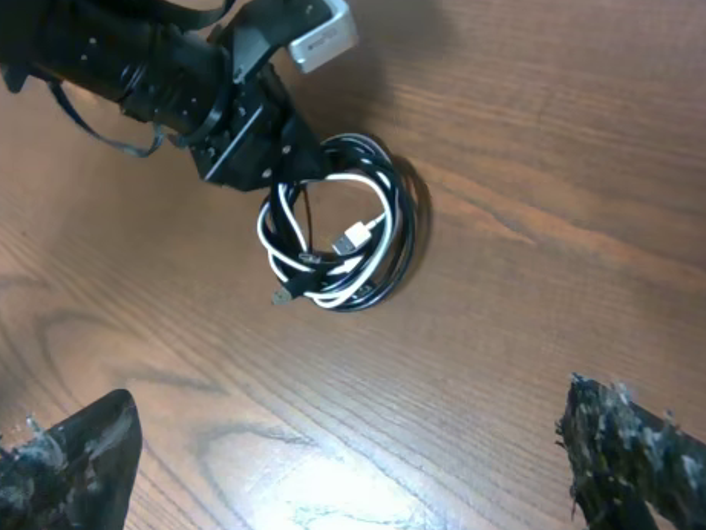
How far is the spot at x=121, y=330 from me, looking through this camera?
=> 42.1 centimetres.
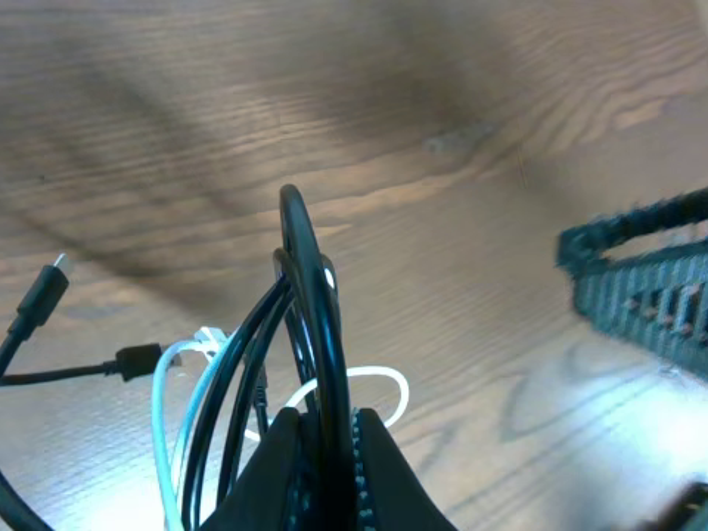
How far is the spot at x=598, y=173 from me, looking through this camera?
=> 53.3 centimetres.
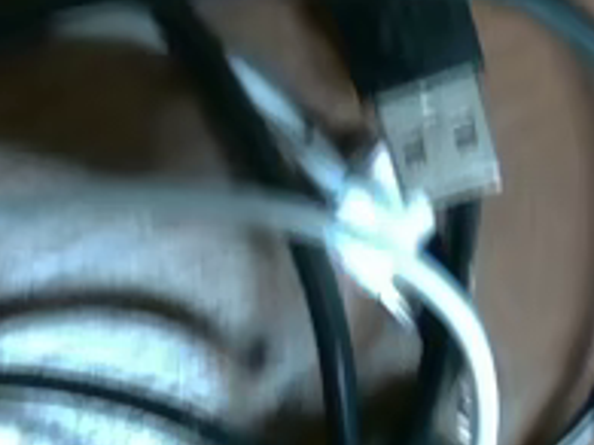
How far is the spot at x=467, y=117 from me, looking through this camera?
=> 12.9 centimetres.
